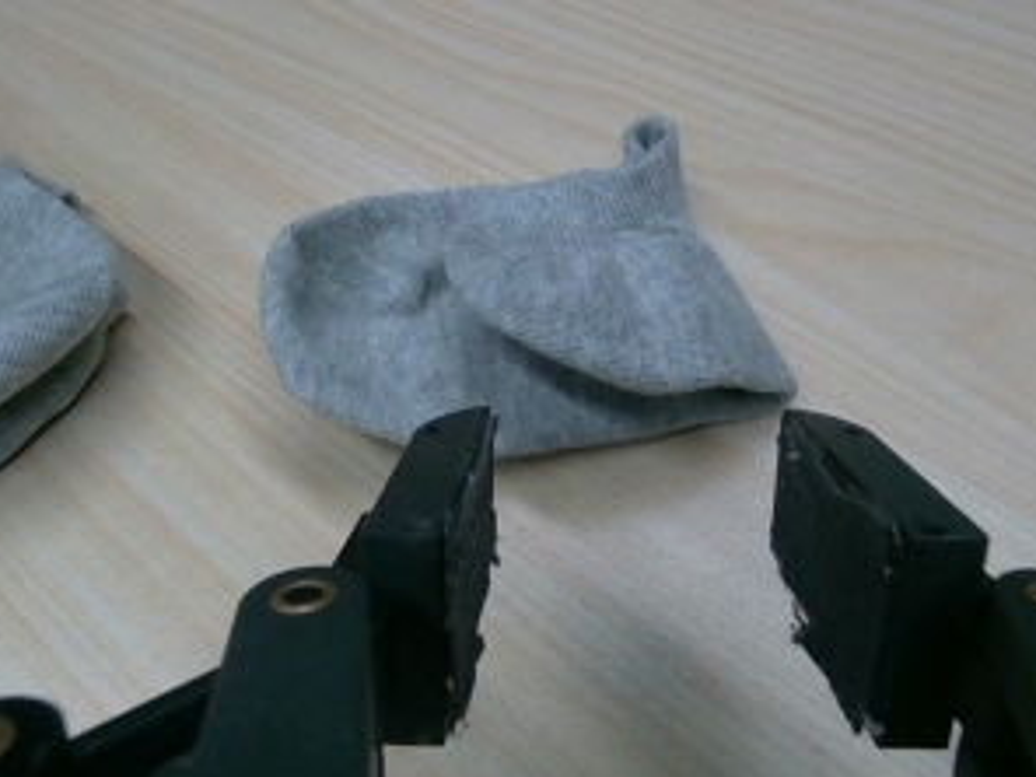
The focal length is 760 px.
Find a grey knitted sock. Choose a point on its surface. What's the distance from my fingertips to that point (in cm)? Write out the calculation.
Where the fingertips would meet: pixel (629, 463), depth: about 11.2 cm
Grey knitted sock: pixel (537, 302), depth: about 13.2 cm
Forward = object depth - fingertip depth = 13.2 - 11.2 = 2.0 cm
Right of the fingertips: about -1.4 cm
Down from the fingertips: about -2.7 cm
Total distance = sqrt(forward^2 + right^2 + down^2) = sqrt(2.0^2 + (-1.4)^2 + (-2.7)^2) = 3.6 cm
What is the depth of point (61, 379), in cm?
16.1
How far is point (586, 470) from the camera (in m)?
0.150
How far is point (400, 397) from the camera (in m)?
0.150
